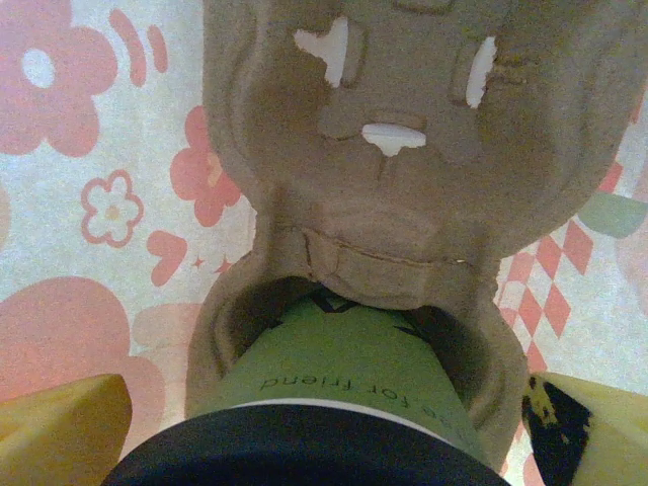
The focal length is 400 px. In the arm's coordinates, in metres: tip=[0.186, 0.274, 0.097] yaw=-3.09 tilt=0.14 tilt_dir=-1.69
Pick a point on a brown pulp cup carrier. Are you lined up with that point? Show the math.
Brown pulp cup carrier: at (410, 230)
Where the gripper would land: (319, 264)
Gap right in the image ≈ 0.023 m
Gap up in the image ≈ 0.034 m
Image right, in the arm's axes = (cos(yaw), sin(yaw)) = (cos(-3.09), sin(-3.09)) = (-0.999, -0.052)
Image up, in the arm's axes = (-sin(yaw), cos(yaw)) = (0.052, -0.999)
Move = gap right × image right + gap up × image up = 0.023 × (-0.999, -0.052) + 0.034 × (0.052, -0.999) = (-0.021, -0.035) m
Goal = tip + move = (0.186, 0.274) + (-0.021, -0.035) = (0.165, 0.239) m
Length of the move = √((-0.021)² + (-0.035)²) = 0.041 m
Lined up (within 0.02 m)? 0.041 ≥ 0.02, so no
